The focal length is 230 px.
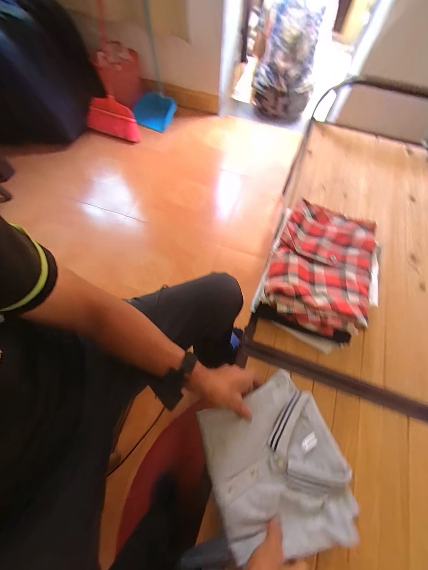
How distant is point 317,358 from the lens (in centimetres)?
52.4

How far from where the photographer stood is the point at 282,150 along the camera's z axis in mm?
1388

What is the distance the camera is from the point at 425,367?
0.505 metres

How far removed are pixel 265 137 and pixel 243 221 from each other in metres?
0.664

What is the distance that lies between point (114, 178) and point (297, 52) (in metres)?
1.324

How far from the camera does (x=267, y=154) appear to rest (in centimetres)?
143.9

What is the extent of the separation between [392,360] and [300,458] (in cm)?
30.0

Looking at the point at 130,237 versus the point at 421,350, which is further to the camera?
the point at 130,237

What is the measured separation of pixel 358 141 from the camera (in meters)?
0.863

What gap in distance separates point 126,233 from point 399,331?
115.5 cm

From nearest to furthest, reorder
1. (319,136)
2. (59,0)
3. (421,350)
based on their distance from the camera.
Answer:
(421,350) → (319,136) → (59,0)

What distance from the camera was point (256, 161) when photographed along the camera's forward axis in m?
1.427

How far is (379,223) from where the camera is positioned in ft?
2.254

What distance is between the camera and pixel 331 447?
427 millimetres

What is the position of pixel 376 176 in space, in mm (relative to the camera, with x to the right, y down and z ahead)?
(539, -362, 759)

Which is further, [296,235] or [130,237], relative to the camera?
[130,237]

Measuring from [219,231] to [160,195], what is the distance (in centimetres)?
38.2

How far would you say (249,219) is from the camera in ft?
4.187

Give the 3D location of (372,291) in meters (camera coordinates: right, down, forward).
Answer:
(0.345, 0.013, 0.497)

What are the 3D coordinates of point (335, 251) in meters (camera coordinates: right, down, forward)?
(0.289, -0.080, 0.541)

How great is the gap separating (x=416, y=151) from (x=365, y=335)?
0.794m

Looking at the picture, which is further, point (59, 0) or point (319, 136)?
point (59, 0)

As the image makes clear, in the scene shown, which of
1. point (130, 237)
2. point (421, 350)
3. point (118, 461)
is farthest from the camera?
point (130, 237)
